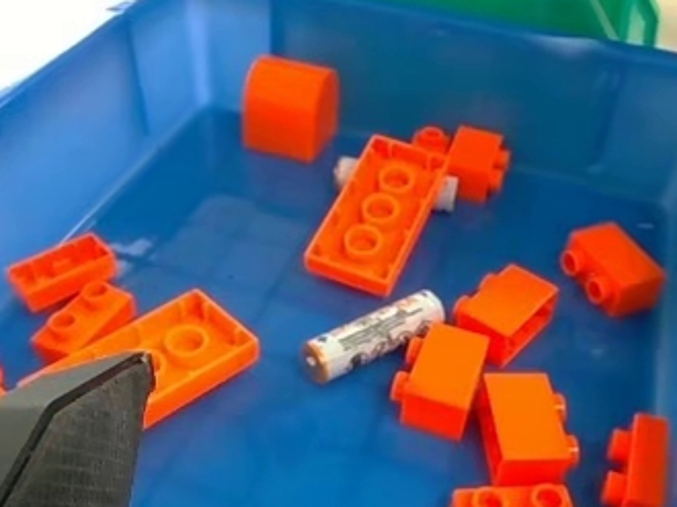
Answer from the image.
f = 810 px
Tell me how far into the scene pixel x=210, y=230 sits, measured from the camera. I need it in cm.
30.0

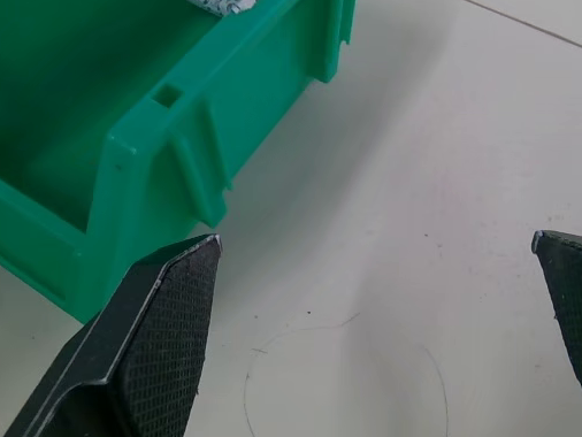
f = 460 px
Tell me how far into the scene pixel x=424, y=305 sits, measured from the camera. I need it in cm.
17.2

